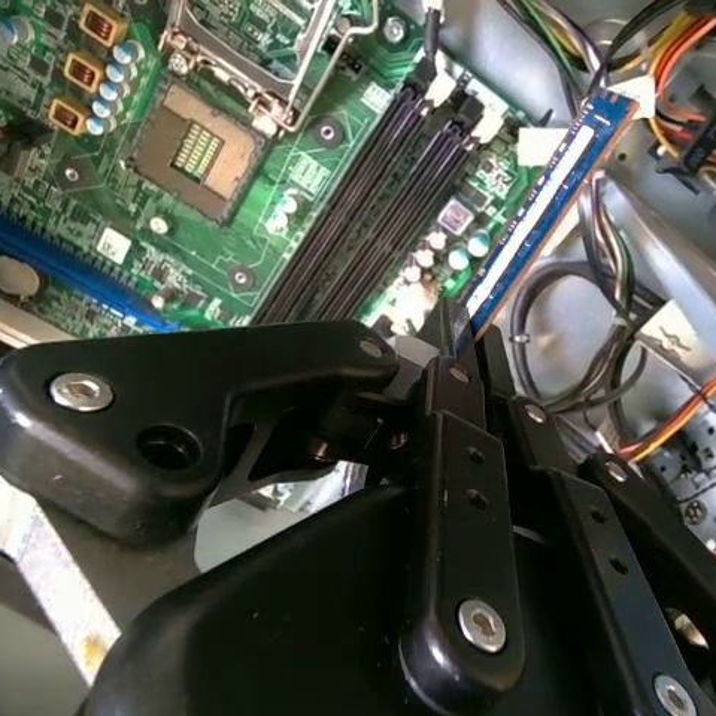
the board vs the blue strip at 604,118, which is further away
The board.
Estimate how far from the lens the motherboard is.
~23.4 cm.
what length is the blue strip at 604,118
~6.1 cm.
